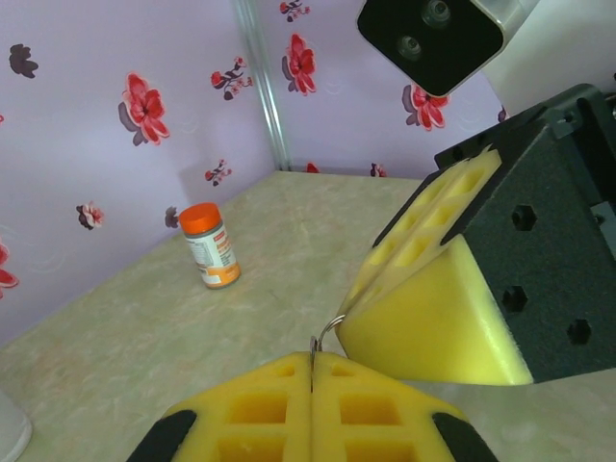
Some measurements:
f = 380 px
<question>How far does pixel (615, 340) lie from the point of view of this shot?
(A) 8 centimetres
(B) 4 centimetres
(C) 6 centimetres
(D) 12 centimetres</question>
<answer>(A)</answer>
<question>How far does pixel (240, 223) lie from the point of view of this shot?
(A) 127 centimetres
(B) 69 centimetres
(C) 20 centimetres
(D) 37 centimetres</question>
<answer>(B)</answer>
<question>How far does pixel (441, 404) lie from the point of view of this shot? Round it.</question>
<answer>7 centimetres</answer>
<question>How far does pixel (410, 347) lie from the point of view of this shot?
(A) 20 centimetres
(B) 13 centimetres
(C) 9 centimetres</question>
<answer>(C)</answer>
